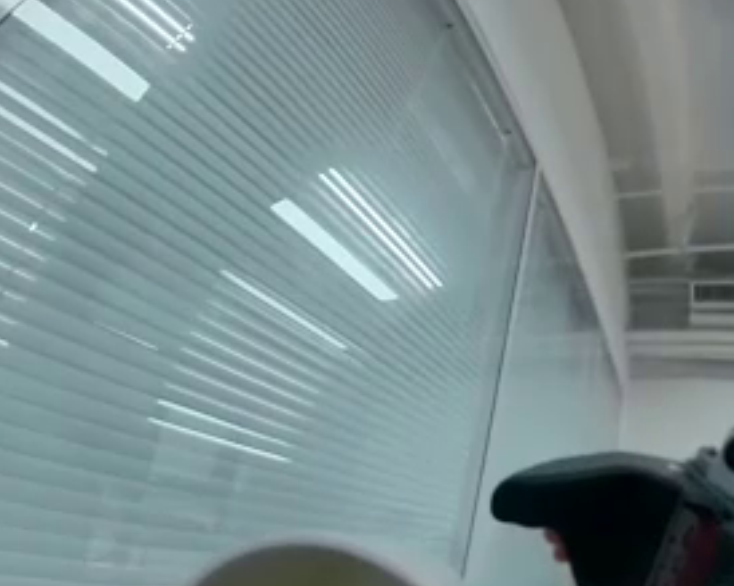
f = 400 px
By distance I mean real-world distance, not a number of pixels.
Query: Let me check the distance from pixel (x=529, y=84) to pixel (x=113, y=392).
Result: About 164 cm
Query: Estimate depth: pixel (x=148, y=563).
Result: About 37 cm
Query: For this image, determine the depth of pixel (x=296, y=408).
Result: About 58 cm
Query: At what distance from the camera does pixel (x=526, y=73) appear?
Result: About 148 cm
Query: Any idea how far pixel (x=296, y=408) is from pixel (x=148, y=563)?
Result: About 28 cm
